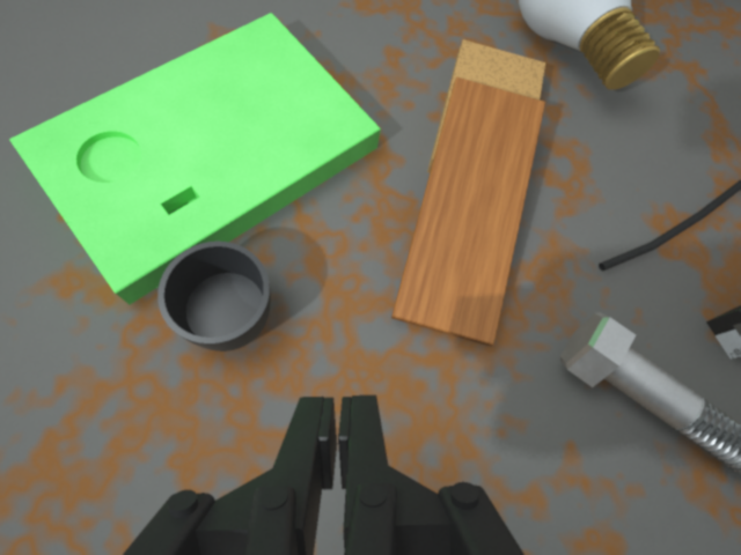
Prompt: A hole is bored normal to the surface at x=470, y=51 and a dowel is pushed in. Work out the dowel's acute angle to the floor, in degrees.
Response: 90°.

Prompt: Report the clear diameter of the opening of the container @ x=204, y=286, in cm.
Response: 3 centimeters.

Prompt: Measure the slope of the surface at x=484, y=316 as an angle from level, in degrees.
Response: 8°.

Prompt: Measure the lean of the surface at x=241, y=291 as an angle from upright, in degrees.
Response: 90°.

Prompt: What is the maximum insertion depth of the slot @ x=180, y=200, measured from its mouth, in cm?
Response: 1 centimeter.

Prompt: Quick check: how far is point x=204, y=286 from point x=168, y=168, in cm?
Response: 5 centimeters.

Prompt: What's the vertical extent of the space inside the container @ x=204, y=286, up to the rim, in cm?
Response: 2 centimeters.

